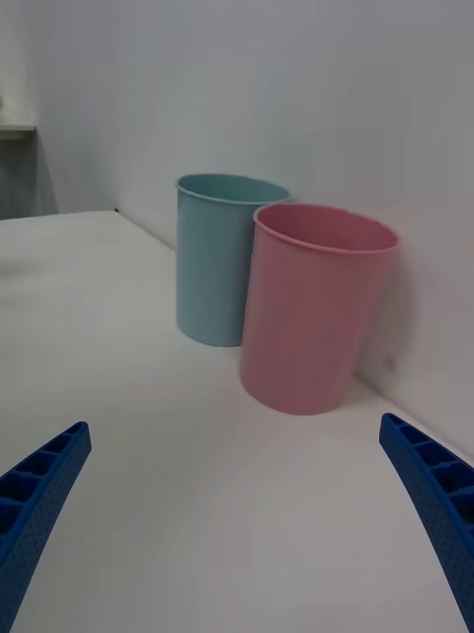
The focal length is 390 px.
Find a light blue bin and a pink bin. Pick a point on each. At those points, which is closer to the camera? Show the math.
Light blue bin: at (219, 259), depth ≈ 51.3 cm
Pink bin: at (314, 308), depth ≈ 40.4 cm
Compare the depths: 40.4 < 51.3
Closer to the camera: pink bin
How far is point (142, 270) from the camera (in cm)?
78.5
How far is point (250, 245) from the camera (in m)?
0.50
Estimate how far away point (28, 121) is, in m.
1.56
